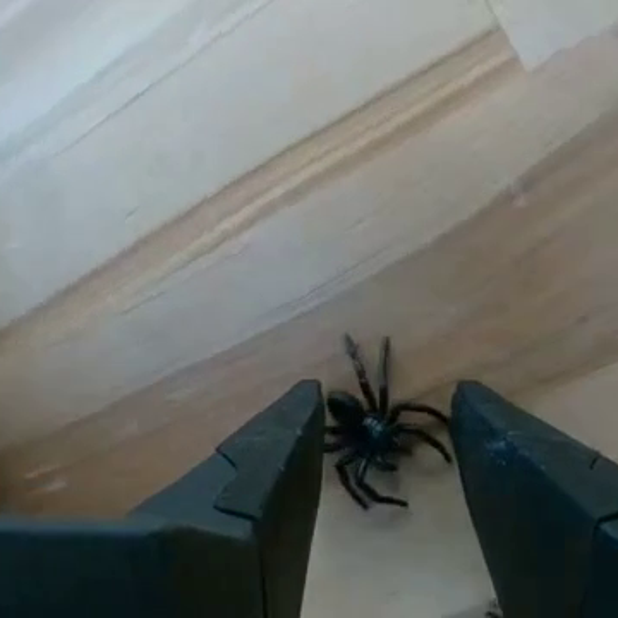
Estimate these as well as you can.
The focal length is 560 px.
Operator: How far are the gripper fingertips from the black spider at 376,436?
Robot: 0.8 centimeters.
